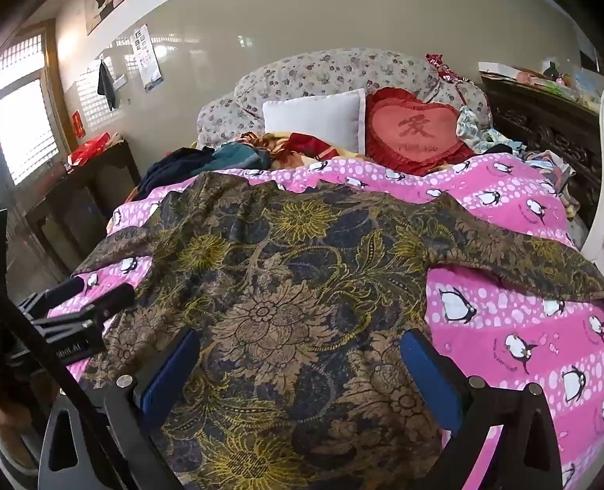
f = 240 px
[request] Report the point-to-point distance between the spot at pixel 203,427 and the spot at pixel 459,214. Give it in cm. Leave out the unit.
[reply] 42.3
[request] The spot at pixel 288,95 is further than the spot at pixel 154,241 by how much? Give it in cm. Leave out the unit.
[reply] 47.4
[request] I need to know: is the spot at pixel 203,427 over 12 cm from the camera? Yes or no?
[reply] yes
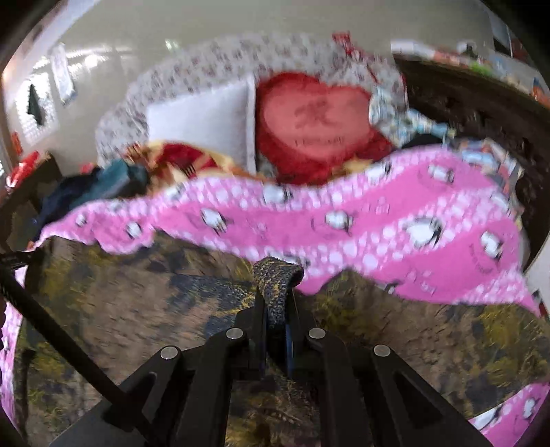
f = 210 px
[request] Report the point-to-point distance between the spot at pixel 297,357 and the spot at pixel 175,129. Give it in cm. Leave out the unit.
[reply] 69.3
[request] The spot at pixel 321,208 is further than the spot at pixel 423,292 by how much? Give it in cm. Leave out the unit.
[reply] 15.0
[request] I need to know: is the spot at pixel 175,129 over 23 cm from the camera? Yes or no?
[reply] yes
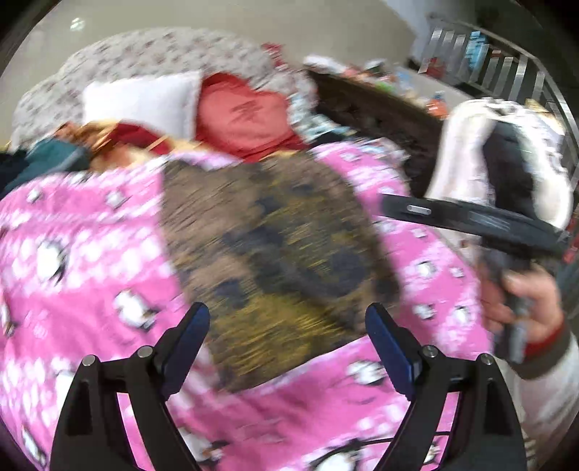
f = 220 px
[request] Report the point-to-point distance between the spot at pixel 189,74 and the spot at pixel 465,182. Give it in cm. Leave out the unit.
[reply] 93.6
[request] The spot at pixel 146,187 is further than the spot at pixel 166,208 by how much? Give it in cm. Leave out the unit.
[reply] 12.2
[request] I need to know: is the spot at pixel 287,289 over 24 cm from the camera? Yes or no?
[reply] no
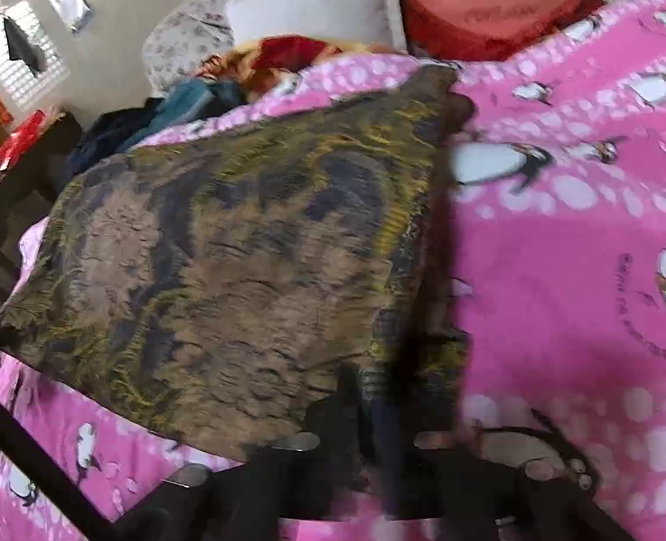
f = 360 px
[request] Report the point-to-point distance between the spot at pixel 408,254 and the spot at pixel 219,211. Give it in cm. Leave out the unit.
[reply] 11.3
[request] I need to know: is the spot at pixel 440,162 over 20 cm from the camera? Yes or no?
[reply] no
